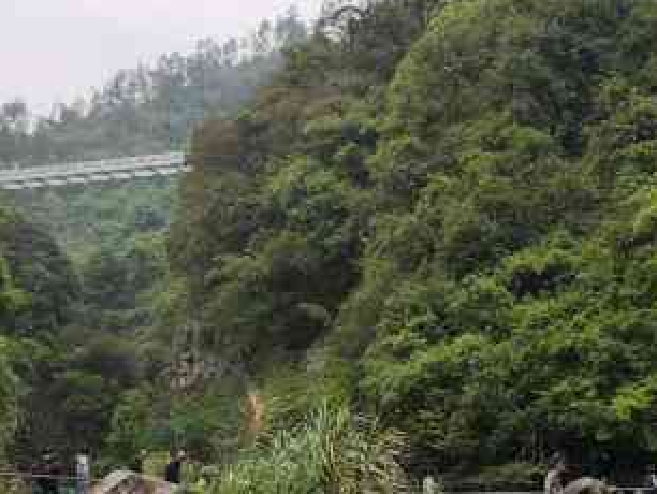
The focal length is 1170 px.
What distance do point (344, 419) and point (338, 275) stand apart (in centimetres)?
2545

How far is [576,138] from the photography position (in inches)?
1442

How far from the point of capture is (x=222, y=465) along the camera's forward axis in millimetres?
15882

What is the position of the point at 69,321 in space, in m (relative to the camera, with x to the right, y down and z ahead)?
(-11.53, 3.29, 51.03)

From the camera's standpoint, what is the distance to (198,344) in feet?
150

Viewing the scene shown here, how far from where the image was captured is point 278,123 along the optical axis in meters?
48.5

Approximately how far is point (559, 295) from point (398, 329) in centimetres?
438

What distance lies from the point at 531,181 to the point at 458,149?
418 cm

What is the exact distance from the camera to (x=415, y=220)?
34348 millimetres

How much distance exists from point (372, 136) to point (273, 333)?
27.0ft

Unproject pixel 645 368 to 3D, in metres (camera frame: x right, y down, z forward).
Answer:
(6.26, 2.44, 23.97)

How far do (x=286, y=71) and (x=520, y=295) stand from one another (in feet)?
83.9

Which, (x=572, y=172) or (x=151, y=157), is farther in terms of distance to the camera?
(x=151, y=157)

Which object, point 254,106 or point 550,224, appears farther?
point 254,106

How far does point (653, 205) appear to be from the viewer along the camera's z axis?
2667 centimetres

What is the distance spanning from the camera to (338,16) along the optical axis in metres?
55.1

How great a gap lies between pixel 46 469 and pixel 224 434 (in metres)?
12.1

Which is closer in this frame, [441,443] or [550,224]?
[441,443]

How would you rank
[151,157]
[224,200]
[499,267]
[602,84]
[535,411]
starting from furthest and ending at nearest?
[151,157] → [224,200] → [602,84] → [499,267] → [535,411]

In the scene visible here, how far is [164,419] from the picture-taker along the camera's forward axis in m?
40.3

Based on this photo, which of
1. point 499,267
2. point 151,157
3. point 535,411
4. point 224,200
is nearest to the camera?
point 535,411

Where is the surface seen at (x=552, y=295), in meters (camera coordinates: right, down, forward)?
(5.46, 1.21, 29.40)

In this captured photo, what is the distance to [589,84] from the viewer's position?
3786cm
